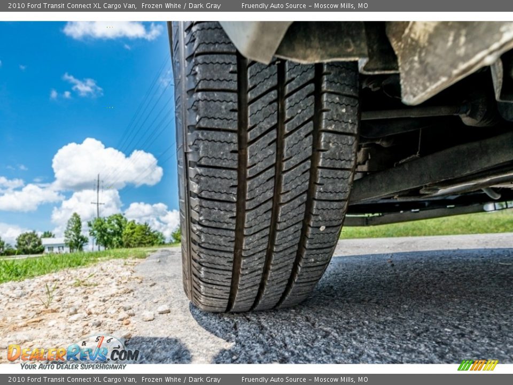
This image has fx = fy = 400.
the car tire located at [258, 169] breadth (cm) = 20.5
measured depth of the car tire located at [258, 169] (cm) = 46.1
